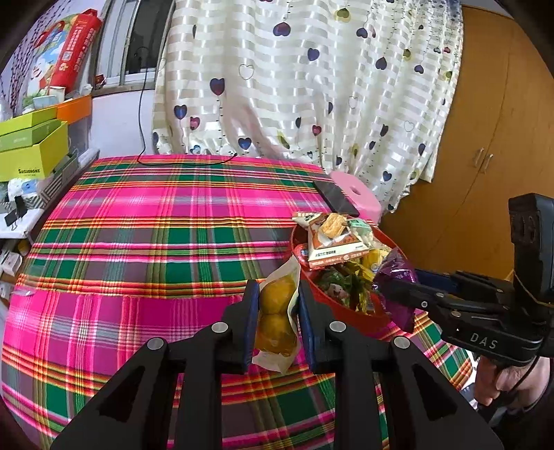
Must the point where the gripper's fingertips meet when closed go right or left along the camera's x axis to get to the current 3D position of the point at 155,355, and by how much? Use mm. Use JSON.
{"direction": "left", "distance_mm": 42}

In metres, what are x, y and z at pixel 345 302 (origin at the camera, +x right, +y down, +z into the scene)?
(0.088, 0.088, 0.247)

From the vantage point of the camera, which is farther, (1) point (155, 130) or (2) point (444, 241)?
(2) point (444, 241)

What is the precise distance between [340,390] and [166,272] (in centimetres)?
27.0

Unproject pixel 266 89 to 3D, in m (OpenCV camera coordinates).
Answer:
(-0.028, -0.462, 0.574)

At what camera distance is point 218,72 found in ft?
1.724

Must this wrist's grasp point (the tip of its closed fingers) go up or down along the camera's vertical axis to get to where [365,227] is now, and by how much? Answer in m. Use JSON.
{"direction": "up", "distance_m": 0.043}

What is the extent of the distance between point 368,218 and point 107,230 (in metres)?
0.583

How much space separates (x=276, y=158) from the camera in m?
0.718

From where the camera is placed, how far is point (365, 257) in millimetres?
315

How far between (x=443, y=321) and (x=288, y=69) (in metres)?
0.752

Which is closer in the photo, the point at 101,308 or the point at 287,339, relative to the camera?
the point at 287,339

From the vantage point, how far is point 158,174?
1.489 ft

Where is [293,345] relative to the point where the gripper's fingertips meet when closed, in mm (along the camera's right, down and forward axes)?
(10, 27, -26)

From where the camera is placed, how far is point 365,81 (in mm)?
616

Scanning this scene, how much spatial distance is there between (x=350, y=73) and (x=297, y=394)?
2.962ft

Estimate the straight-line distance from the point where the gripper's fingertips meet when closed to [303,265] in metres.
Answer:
0.141

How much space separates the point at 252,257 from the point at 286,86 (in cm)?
59.7

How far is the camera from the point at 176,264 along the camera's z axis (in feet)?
0.907

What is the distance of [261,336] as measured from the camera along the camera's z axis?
0.340 feet

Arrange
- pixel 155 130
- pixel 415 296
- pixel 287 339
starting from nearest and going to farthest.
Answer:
pixel 287 339
pixel 415 296
pixel 155 130

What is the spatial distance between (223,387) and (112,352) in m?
0.131

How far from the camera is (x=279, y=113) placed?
2.113 ft

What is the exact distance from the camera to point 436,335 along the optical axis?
0.261 metres

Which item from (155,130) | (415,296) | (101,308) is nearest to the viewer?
(415,296)

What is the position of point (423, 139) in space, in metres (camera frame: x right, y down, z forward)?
(0.693, -0.434, 0.747)

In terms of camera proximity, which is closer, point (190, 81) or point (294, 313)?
point (294, 313)
